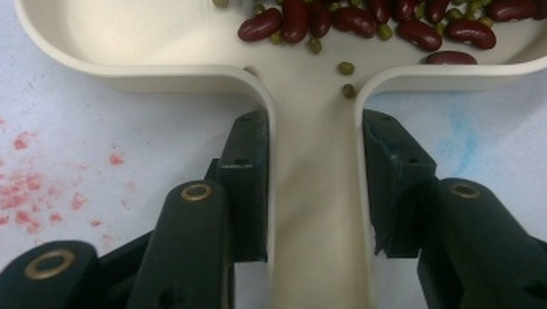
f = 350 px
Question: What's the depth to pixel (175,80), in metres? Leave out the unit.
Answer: 0.094

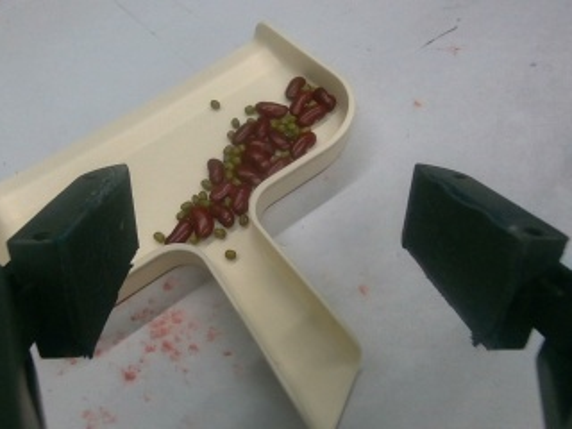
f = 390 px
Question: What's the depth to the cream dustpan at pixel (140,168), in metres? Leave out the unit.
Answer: 0.189

